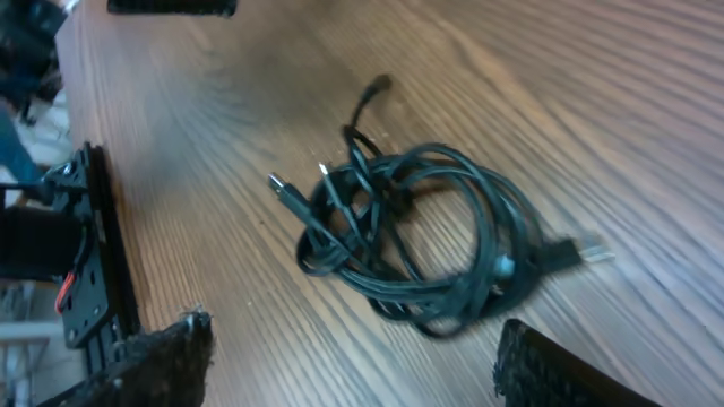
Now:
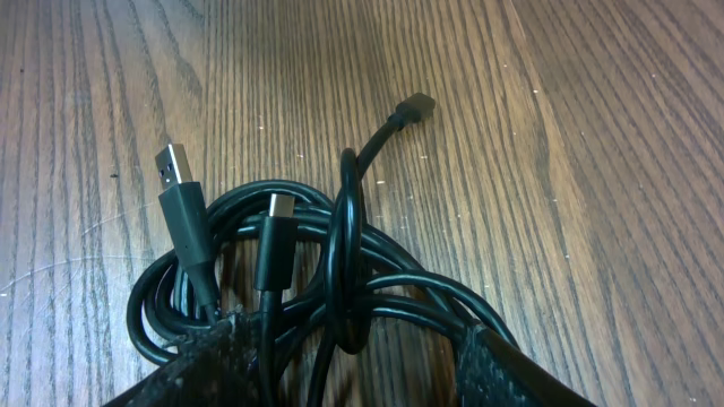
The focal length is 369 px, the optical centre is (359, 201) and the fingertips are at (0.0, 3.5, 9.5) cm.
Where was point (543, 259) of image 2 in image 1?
[495, 110]
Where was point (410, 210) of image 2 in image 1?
[409, 139]
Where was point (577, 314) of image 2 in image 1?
[530, 125]
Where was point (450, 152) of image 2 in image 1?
[411, 92]
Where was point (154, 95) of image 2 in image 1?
[257, 175]
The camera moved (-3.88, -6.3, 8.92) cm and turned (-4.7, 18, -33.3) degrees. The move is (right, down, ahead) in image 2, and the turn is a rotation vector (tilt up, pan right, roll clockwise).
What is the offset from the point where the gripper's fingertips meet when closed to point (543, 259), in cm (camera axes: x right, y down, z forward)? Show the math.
Match in image 1: (495, 110)
Lens distortion: small
Without the rotation = (495, 110) rotated by (4.7, -18, 33.3) degrees = (414, 140)
Disparity in x = 414 − 543 = -129 px
Pixels from centre = 414 − 359 = 55 px
Depth = (focal length × move right − pixels from centre × move ahead) / disparity = (369 × (-3.88) − 55 × 8.92) / (-129) = (-1431.72 − 490.6) / (-129) = -1922.32 / (-129) = 14.9 cm
Right of the camera = (x − centre x) × depth / focal length = (543 − 359) × 14.9 / 369 = 7.4 cm
Down from the camera = (y − centre y) × depth / focal length = (259 − 201) × 14.9 / 369 = 2.3 cm
Offset = (right, down, depth) − fingertips = (7.4, 2.3, 14.9) − (0.0, 3.5, 9.5) = (7.4, -1.2, 5.4) cm
If I closed now, would that point be between the fingertips? no
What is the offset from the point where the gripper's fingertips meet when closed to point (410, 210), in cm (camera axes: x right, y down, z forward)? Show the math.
Match in image 1: (409, 139)
Lens distortion: small
Without the rotation = (409, 139) rotated by (4.7, -18, 33.3) degrees = (333, 115)
Disparity in y = 115 − 210 = -95 px
Pixels from centre = 115 − 201 = -86 px
Depth = (focal length × move down − pixels from centre × move ahead) / disparity = (369 × (-6.3) − (-86) × 8.92) / (-95) = (-2324.7 − (-767.12)) / (-95) = -1557.58 / (-95) = 16.4 cm
Right of the camera = (x − centre x) × depth / focal length = (410 − 359) × 16.4 / 369 = 2.3 cm
Down from the camera = (y − centre y) × depth / focal length = (210 − 201) × 16.4 / 369 = 0.4 cm
Offset = (right, down, depth) − fingertips = (2.3, 0.4, 16.4) − (0.0, 3.5, 9.5) = (2.3, -3.1, 6.9) cm
If I closed now, would that point be between the fingertips? no
